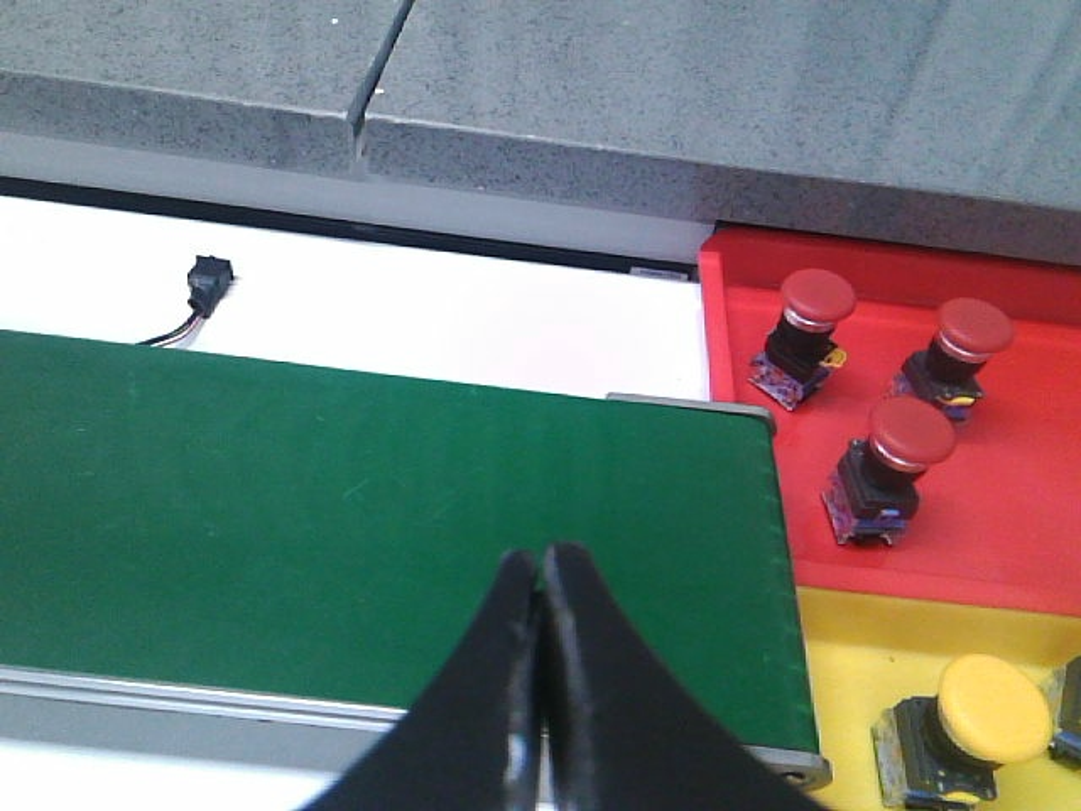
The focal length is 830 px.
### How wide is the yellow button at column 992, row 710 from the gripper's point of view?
37 mm.

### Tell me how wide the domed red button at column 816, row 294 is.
36 mm.

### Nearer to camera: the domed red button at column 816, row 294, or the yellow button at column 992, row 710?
The yellow button.

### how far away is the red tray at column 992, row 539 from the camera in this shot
428 mm.

